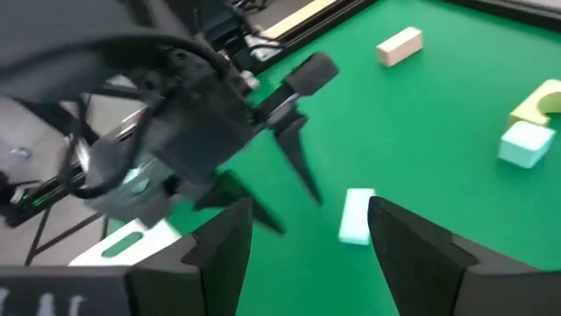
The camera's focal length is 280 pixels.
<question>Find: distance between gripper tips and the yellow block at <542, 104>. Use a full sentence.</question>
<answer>The straight-line distance between the gripper tips and the yellow block at <542, 104> is 13 in.</answer>
